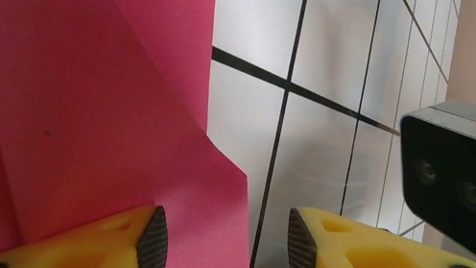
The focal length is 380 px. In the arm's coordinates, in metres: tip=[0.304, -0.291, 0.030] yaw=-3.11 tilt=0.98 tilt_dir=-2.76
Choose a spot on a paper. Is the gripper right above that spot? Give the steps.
Paper: pixel (101, 140)
Spot straight below the gripper: (193, 211)
Error right in the picture ≈ -0.024 m
Error up in the picture ≈ 0.025 m
Picture right, in the arm's axes = (cos(yaw), sin(yaw)) = (cos(-3.11), sin(-3.11)) = (-1.000, -0.032)
Picture up, in the arm's axes = (-sin(yaw), cos(yaw)) = (0.032, -1.000)
Move = error right × picture right + error up × picture up = -0.024 × (-1.000, -0.032) + 0.025 × (0.032, -1.000) = (0.025, -0.024) m
Target = tip + move = (0.304, -0.291) + (0.025, -0.024) = (0.329, -0.315) m
Distance to move = √(0.025² + (-0.024)²) = 0.035 m
Lined up (within 0.02 m)? 0.035 ≥ 0.02, so no
